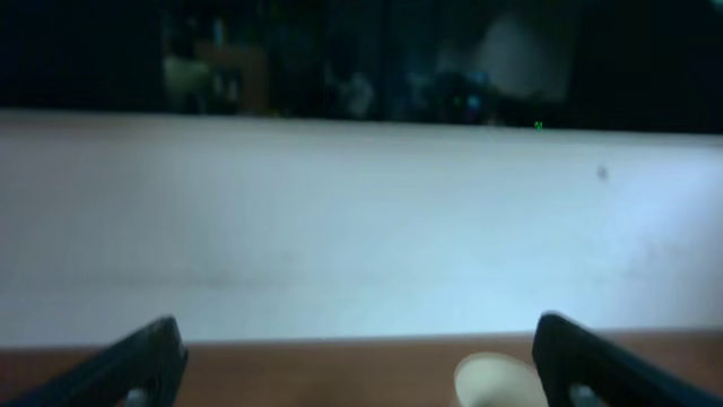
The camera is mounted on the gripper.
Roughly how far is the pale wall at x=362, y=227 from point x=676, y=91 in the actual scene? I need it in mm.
Roughly 576 millimetres

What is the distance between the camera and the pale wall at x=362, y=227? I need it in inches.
Roughly 24.1 inches

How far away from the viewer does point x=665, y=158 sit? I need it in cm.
Roughly 63.5 centimetres

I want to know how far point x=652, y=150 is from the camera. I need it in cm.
Roughly 62.7 centimetres

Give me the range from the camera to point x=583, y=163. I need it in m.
Roughly 0.618 metres

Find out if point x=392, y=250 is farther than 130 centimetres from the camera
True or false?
False

